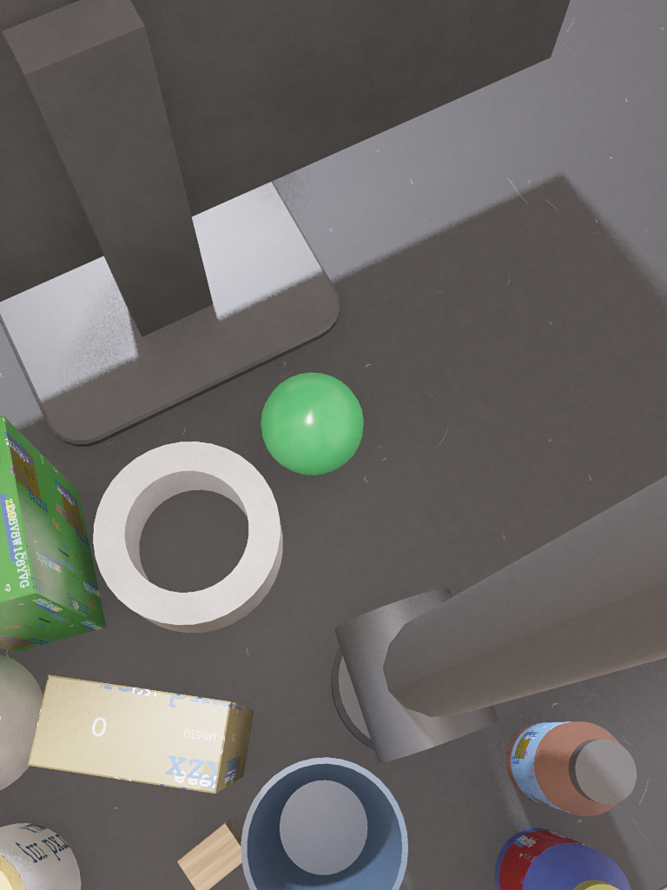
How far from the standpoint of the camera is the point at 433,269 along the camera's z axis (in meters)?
0.675

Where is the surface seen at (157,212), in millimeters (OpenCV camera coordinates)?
(-99, -131, 522)

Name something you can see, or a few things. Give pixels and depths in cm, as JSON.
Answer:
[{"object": "cup", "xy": [324, 831], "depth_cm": 55.9}, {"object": "monitor", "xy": [230, 142], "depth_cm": 54.2}]

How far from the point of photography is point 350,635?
49.0 cm

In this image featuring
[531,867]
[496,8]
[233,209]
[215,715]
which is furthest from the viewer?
[233,209]

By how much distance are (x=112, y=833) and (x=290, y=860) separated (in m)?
0.109

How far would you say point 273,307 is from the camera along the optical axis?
2.145ft

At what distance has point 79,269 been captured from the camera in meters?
0.660

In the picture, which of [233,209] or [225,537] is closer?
[225,537]

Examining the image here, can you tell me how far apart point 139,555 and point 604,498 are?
313 millimetres

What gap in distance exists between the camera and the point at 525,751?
20.76 inches

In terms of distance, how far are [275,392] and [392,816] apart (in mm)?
260

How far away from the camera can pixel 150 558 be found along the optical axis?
61.0 centimetres

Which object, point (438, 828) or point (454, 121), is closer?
point (438, 828)

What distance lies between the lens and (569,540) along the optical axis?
1.044 ft

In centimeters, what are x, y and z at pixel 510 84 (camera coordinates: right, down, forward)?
(13.8, -28.1, 72.4)

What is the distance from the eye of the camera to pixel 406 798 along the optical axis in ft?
1.866

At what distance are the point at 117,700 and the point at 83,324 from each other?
30.8 centimetres
